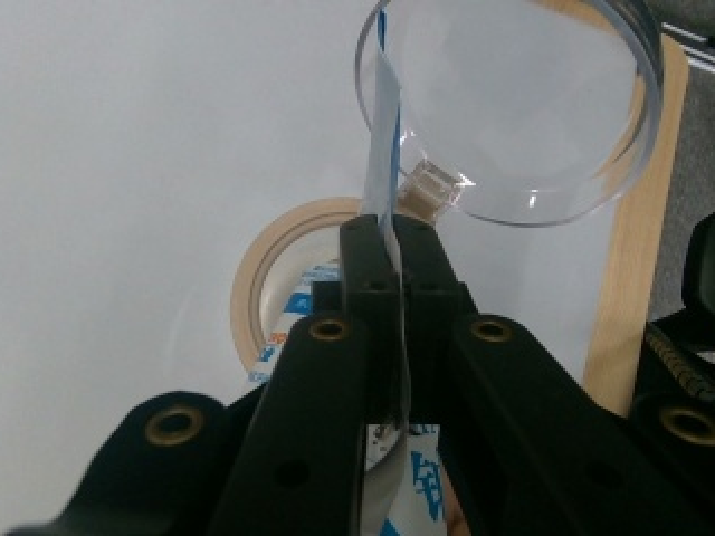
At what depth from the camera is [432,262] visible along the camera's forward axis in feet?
0.324

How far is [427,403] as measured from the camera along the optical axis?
0.088m

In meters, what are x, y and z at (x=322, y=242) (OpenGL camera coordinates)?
(-0.013, 0.009, -0.175)

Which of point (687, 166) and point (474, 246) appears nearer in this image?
point (474, 246)

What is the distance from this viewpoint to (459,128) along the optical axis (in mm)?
292

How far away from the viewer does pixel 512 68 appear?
0.309m

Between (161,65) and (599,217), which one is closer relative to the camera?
(161,65)

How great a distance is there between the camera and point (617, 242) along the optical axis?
0.990 feet

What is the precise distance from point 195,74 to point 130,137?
52 mm

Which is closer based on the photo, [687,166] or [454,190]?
[454,190]

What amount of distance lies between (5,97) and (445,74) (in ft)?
0.816

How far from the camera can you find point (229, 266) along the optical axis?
0.255m

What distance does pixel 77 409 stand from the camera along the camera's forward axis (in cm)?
23.0

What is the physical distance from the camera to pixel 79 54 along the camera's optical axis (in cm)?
26.7

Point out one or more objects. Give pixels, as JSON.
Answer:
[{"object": "clear bowl", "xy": [515, 106]}]

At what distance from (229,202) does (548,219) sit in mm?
175

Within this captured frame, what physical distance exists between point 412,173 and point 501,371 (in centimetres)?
10.8

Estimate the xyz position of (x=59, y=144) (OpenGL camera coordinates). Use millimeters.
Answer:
(-159, 66, -255)
